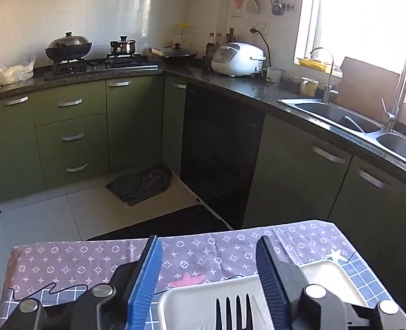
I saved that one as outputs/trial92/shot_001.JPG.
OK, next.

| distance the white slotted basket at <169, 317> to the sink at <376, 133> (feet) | 3 |
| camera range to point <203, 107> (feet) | 4 |
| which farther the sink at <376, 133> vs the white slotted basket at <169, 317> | sink |
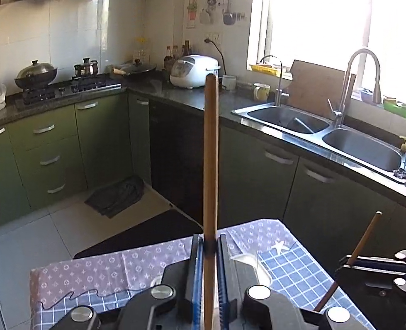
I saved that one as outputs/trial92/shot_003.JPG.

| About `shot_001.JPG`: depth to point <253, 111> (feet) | 3 |
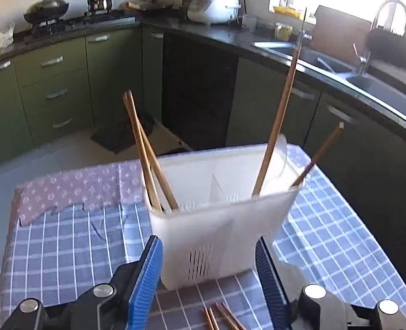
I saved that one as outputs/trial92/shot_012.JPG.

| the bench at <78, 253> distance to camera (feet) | 1 |
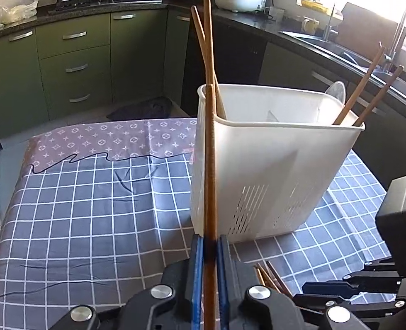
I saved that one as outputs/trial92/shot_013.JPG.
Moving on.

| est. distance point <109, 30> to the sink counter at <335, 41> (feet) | 4 |
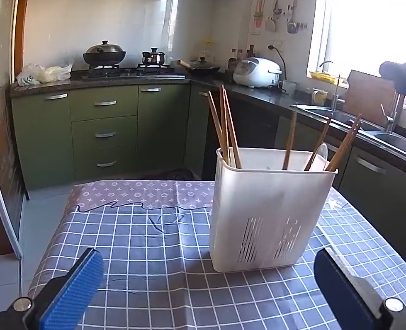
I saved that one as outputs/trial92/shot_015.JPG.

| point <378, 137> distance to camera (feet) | 3 |
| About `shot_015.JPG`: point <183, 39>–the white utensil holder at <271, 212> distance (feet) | 8 |
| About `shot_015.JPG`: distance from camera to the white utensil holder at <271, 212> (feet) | 1 |
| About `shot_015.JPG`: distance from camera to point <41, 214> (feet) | 5 |
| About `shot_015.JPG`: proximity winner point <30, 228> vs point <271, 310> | point <271, 310> |
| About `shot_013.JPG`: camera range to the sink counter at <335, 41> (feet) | 4 |
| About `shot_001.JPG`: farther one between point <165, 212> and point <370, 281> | point <165, 212> |
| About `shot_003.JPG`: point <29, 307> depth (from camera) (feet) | 3 |
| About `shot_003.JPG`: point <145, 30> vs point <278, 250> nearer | point <278, 250> |
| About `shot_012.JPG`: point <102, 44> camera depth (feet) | 5 |
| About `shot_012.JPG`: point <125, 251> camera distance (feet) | 1 |
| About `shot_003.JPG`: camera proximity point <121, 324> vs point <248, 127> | point <121, 324> |
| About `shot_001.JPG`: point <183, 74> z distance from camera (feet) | 5 |
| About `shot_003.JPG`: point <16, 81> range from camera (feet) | 4 |
